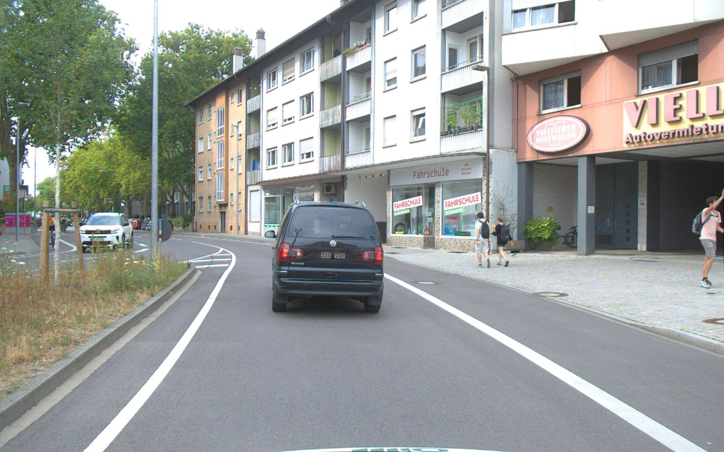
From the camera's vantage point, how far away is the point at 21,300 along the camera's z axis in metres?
8.35

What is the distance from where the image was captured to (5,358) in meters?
5.25

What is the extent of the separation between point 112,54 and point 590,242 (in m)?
17.8

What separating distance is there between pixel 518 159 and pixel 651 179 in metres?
5.21

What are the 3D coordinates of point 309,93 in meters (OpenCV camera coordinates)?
(-3.92, -8.18, 40.44)

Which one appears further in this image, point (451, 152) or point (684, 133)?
point (451, 152)

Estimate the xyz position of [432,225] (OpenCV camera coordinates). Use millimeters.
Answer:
(3145, 137, 29562)

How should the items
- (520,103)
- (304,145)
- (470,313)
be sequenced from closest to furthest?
(470,313)
(520,103)
(304,145)

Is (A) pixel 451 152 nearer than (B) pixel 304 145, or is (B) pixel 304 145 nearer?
(A) pixel 451 152

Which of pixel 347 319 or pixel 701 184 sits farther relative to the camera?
pixel 701 184

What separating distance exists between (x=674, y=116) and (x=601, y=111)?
9.48 ft

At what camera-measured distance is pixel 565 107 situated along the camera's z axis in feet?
76.5

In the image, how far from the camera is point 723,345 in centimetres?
796

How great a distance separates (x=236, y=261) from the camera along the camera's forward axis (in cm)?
1851

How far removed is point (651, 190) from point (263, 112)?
101ft

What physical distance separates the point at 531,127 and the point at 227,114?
1394 inches

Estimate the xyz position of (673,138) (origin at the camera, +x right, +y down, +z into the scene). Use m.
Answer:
(9.76, -2.55, 19.45)

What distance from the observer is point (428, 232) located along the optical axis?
95.3 feet

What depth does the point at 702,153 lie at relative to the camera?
2206 centimetres

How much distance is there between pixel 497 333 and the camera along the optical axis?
27.7 feet

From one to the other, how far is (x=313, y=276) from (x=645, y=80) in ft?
59.9

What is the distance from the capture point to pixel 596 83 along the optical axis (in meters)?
21.9

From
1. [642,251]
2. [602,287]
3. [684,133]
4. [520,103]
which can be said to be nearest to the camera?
[602,287]
